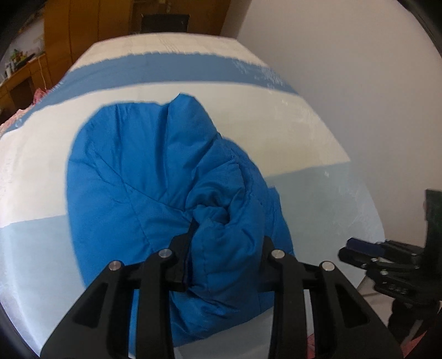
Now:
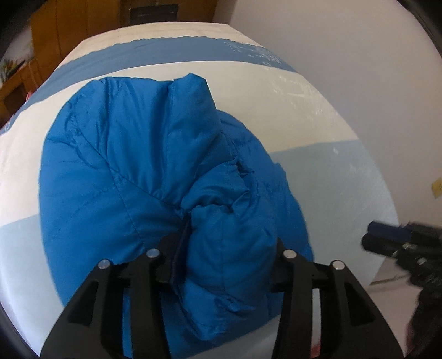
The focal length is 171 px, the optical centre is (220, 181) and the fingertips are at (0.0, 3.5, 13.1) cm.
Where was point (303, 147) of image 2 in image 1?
[297, 171]
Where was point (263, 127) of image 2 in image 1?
[262, 153]
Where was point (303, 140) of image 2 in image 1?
[297, 165]
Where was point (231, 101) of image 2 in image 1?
[236, 126]
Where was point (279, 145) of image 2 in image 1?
[275, 169]
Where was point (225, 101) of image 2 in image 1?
[231, 126]
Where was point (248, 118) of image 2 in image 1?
[249, 144]
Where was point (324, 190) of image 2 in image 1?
[312, 210]
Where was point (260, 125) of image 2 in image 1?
[259, 151]
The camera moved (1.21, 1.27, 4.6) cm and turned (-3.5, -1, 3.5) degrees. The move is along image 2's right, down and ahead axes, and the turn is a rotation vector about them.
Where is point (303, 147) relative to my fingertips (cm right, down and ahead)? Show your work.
Match in image 1: (297, 171)
Lens distortion: too large to triangulate
Depth by eye ≈ 29.7 cm
Right of the camera ≈ 16.0 cm
Down from the camera ≈ -6.7 cm
From the fingertips = (right, down, depth) − fingertips = (16.0, -6.7, 29.7) − (0.0, 3.5, 13.1) = (16.0, -10.2, 16.6) cm
Between the fingers? no
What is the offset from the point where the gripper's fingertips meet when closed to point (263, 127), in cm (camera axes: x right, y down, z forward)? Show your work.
Match in image 1: (262, 153)
Lens distortion: too large to triangulate
Depth by eye ≈ 29.4 cm
Right of the camera ≈ 7.8 cm
Down from the camera ≈ -9.8 cm
From the fingertips = (right, down, depth) − fingertips = (7.8, -9.8, 29.4) − (0.0, 3.5, 13.1) = (7.8, -13.3, 16.3) cm
Between the fingers? no
